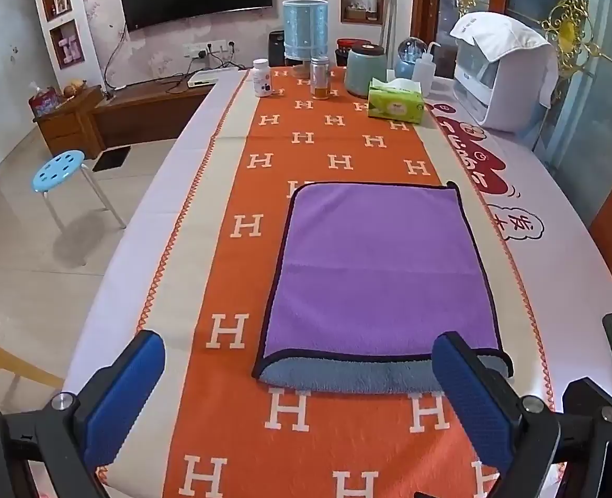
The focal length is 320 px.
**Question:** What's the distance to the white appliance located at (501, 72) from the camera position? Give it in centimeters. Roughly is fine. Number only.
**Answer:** 57

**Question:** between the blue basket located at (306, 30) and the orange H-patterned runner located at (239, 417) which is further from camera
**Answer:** blue basket

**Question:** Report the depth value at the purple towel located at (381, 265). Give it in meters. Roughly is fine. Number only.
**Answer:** 0.42

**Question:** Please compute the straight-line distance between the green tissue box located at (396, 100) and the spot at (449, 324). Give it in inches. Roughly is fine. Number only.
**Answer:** 21

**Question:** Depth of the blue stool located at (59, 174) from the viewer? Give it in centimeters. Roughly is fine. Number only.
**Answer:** 111

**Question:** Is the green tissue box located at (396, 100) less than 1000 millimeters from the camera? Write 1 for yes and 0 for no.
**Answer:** 1

